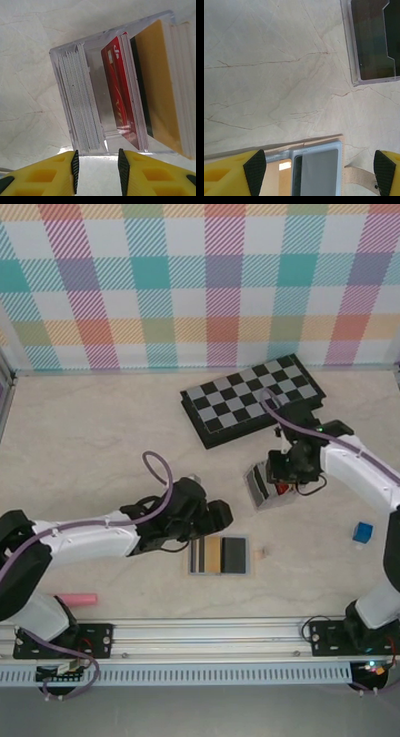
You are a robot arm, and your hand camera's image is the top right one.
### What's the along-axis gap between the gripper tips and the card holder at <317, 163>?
49 mm.

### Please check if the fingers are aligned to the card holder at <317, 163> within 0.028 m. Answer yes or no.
No.

